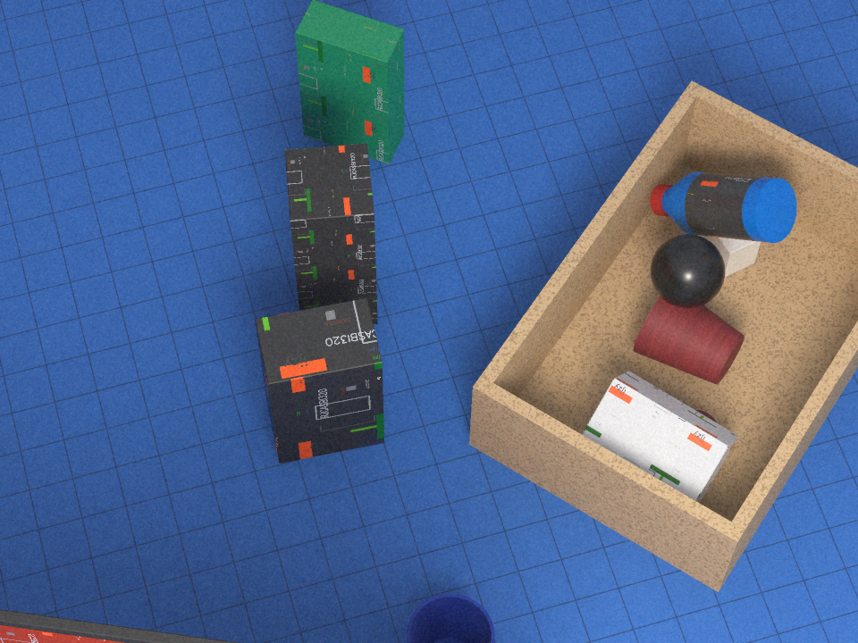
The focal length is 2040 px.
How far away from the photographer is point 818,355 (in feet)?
6.225

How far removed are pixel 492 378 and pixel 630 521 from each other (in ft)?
0.583

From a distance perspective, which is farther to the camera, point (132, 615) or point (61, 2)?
point (61, 2)

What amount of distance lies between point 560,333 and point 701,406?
14.6cm

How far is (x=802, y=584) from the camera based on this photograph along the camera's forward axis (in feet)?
5.890

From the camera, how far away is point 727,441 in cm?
175.6

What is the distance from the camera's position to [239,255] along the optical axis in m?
1.946

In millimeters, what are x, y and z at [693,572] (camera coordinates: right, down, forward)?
(233, 221, 1789)

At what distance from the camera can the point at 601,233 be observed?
183.1 centimetres

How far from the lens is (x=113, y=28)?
206.9 centimetres

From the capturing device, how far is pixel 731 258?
1905 millimetres

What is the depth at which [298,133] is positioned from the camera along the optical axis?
6.599 feet

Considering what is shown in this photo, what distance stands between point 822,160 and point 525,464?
1.281ft

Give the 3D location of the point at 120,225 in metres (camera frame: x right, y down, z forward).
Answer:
(-0.297, -0.093, 1.961)

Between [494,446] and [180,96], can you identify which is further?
[180,96]

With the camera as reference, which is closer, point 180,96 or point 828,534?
point 828,534

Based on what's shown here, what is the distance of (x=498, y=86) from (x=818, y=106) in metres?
0.320
